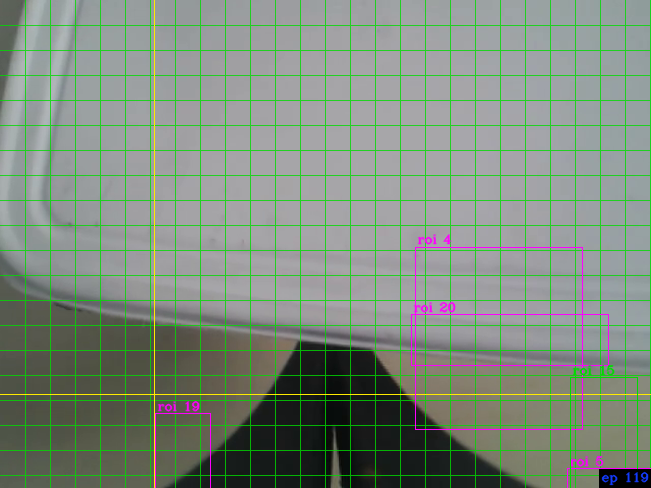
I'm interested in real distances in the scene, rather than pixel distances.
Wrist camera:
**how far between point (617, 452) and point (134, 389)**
15.3 cm

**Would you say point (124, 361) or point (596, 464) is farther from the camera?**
Point (124, 361)

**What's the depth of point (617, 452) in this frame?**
14.3 cm

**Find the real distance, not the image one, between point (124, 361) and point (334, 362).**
11.0 cm

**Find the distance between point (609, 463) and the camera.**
14.3 cm

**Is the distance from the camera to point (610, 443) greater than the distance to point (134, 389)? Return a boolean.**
False

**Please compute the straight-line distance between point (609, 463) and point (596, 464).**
0.4 cm

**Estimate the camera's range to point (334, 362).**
9.9 cm

